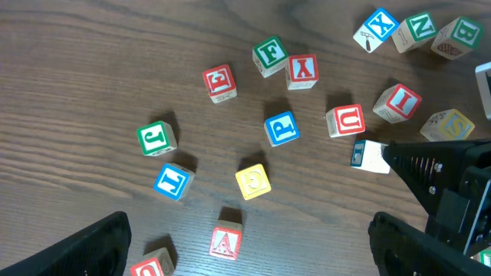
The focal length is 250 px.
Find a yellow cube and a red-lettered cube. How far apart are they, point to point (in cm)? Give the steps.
Yellow cube: at (251, 176), depth: about 26.2 cm
Red-lettered cube: at (217, 76), depth: about 27.2 cm
Difference across the image: about 11.4 cm
Depth difference = 27.2 - 26.2 = 1.0 cm
Distance = sqrt(difference across the image^2 + depth difference^2) = sqrt(11.4^2 + 1.0^2) = 11.4 cm
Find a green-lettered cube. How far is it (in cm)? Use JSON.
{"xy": [156, 133], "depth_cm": 26.6}
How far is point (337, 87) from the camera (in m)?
0.301
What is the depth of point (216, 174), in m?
0.292
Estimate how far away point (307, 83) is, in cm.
27.7
